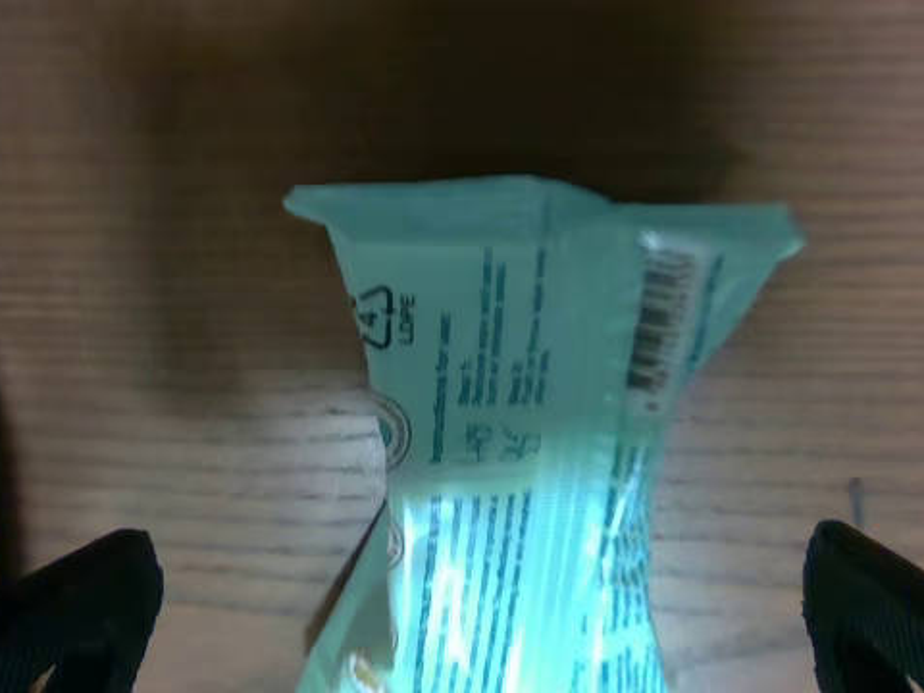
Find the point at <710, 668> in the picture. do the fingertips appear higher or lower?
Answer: Higher.
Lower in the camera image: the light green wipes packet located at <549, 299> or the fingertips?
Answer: The fingertips.
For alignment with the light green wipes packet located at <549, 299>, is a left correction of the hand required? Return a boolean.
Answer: False
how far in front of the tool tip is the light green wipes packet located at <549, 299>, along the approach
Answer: 20 millimetres.
